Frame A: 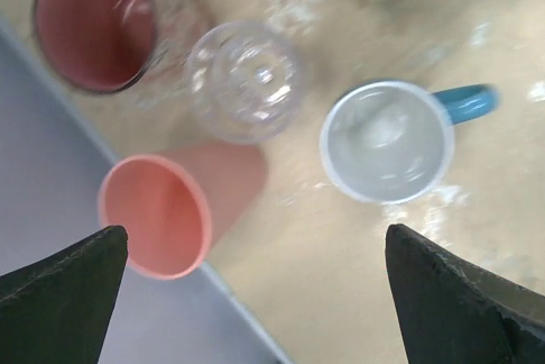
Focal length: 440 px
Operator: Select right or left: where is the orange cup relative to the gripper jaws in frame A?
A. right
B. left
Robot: B
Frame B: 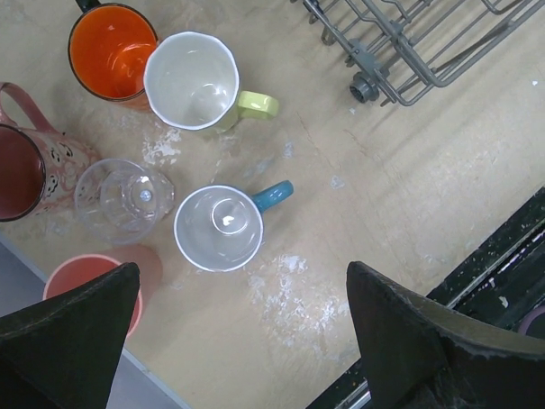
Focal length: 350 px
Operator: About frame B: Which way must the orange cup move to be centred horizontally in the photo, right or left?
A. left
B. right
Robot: B
